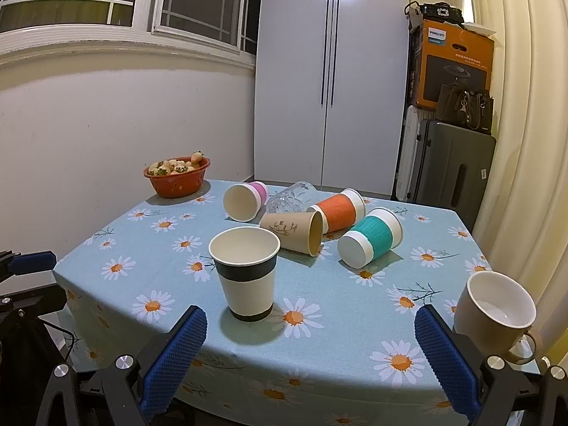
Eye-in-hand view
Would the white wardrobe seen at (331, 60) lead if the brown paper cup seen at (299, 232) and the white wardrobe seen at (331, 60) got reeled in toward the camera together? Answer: No
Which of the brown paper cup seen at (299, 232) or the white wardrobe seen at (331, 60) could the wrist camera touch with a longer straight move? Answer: The white wardrobe
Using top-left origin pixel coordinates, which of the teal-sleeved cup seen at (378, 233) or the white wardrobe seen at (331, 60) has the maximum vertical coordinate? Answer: The teal-sleeved cup
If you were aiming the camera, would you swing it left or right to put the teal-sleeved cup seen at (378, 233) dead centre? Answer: Right
